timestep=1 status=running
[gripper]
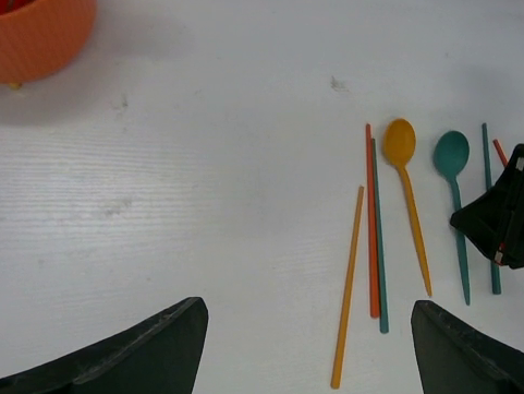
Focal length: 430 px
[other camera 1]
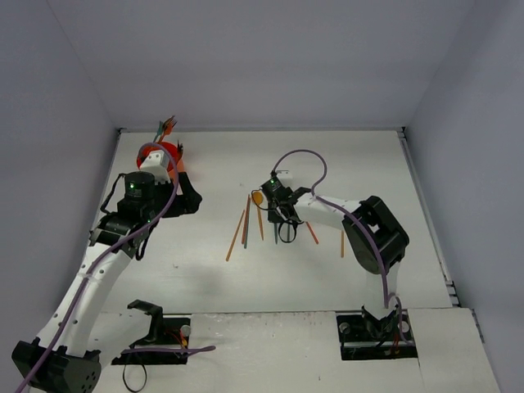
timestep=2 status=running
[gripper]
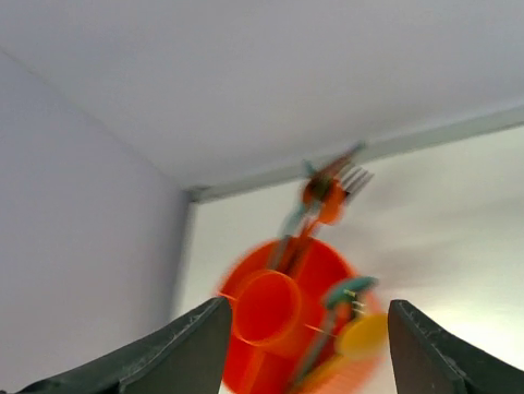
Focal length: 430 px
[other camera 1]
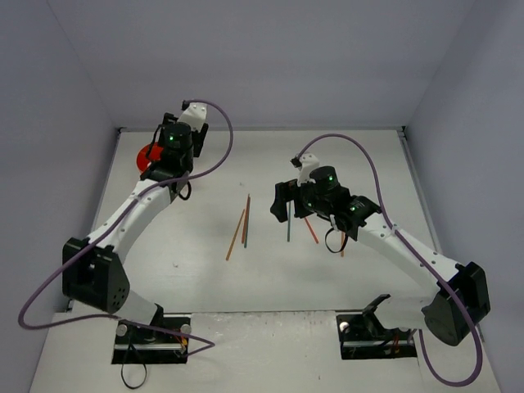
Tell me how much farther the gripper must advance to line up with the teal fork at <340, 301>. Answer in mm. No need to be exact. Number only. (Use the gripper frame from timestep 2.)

111

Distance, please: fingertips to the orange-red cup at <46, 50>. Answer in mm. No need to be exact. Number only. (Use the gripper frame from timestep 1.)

278

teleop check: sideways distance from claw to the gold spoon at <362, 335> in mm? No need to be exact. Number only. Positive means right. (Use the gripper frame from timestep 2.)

+34

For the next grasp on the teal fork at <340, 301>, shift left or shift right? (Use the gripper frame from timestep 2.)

right

